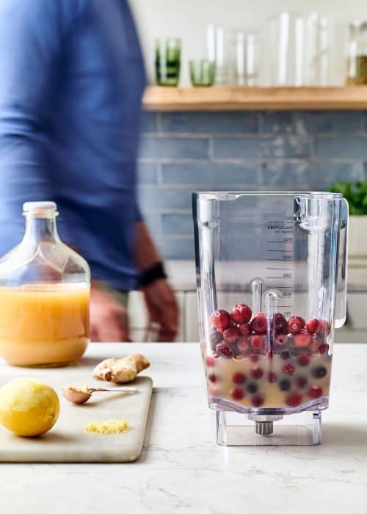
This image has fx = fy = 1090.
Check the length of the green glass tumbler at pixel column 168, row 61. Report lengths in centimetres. 11.3cm
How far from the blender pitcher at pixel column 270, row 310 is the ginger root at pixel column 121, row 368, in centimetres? 24.0cm
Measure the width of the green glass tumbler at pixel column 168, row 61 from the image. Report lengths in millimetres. 57mm
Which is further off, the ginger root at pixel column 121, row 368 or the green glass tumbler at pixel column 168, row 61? the green glass tumbler
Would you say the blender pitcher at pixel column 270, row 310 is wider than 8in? no
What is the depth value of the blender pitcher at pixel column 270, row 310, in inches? 44.8in
